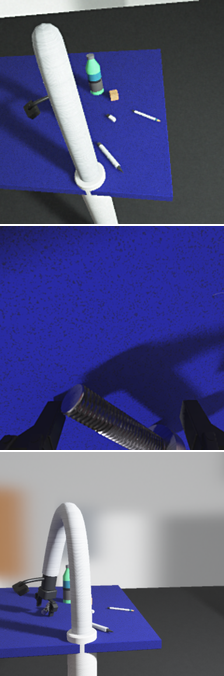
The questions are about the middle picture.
1. Depth check: is the point at x=67, y=341 in front of the point at x=12, y=253 from the camera's point of view? Format: JSON
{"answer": false}
2. what is distance of the bolt at x=116, y=422 to the camera
(in millimeters) Format: JSON
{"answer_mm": 121}
3. Depth-wise, which is further back, the point at x=99, y=365 or the point at x=105, y=445? Format: JSON
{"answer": "point at x=105, y=445"}
4. The point at x=72, y=226 or the point at x=209, y=263, farther from camera? Format: JSON
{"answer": "point at x=209, y=263"}
5. Distance between the bolt at x=116, y=422 and the point at x=209, y=263 please
(in millimeters) Format: JSON
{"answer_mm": 117}
6. does the point at x=200, y=267 exceed 280 mm in distance from the camera
Format: JSON
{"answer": false}
7. How far off is the point at x=99, y=365 from the point at x=105, y=445 (millimeters)? Format: JSON
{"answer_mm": 81}
